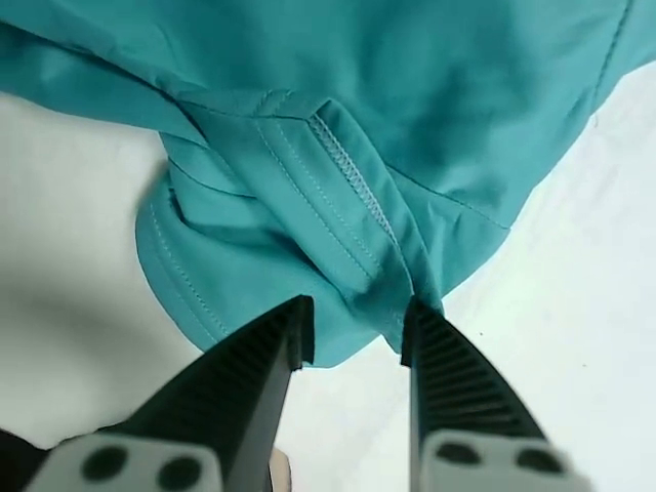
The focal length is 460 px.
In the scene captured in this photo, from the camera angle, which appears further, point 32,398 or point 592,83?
point 32,398

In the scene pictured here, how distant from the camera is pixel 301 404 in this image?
0.228m

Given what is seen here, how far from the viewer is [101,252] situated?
0.659 ft

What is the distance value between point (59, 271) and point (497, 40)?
0.198m

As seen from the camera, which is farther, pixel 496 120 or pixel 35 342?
pixel 35 342

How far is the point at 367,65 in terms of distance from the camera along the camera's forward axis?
0.556ft

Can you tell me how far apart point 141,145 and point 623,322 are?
226 mm

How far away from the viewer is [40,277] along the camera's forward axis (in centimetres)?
20.4

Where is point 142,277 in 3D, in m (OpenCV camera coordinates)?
(-0.087, 0.014, 0.205)

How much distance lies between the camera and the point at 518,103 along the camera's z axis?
0.158m

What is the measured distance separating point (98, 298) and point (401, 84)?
159 mm

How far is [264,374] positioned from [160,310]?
0.127m

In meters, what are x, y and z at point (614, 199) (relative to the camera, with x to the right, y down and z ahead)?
(0.115, -0.020, 0.195)

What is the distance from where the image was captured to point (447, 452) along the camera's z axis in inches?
2.96

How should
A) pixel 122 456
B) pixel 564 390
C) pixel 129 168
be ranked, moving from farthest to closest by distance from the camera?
pixel 564 390 > pixel 129 168 > pixel 122 456

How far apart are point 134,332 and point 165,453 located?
0.508ft

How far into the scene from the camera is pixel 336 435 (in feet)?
0.770

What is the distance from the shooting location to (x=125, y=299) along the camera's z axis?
208 mm

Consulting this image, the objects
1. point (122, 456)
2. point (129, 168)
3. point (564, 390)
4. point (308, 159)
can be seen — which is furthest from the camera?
point (564, 390)

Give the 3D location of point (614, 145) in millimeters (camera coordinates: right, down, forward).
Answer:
(111, -41, 187)

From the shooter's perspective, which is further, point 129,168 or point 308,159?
point 129,168

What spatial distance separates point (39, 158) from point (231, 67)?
0.288ft

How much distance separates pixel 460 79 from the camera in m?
0.162
